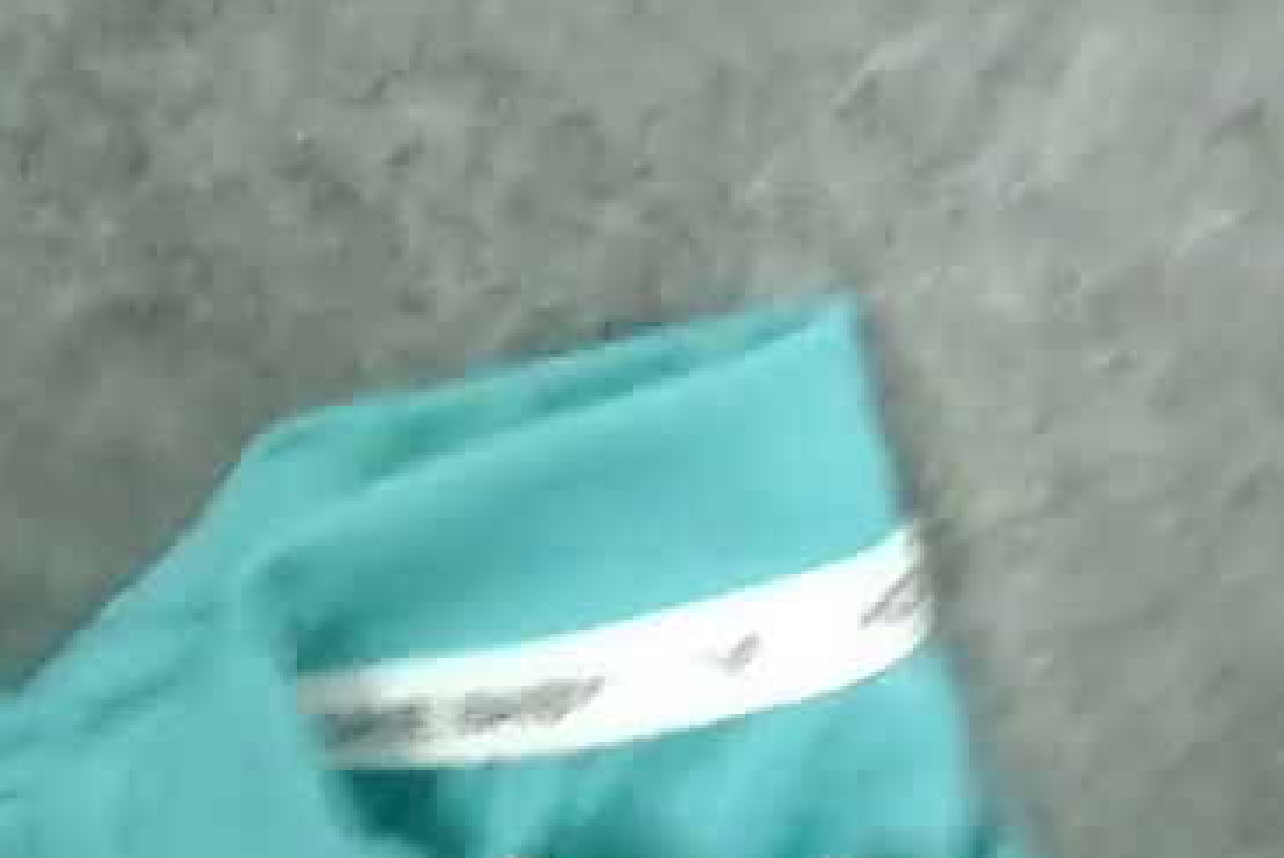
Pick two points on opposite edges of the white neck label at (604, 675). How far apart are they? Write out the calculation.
Real span: about 5.7 cm
Edge pixels: (320, 747), (927, 595)
Span in the image = sqrt((927 - 320)^2 + (747 - 595)^2) = 626 px
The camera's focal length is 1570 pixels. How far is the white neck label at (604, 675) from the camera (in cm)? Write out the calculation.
Distance = focal length * real span / span in the image = 1570 * 5.7 / 626 = 14.3 cm
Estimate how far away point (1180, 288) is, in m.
0.148
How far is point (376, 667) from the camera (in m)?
0.133
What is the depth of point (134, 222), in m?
0.133
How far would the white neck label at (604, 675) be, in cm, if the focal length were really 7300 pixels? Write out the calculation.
Distance = focal length * real span / span in the image = 7300 * 5.7 / 626 = 66.5 cm
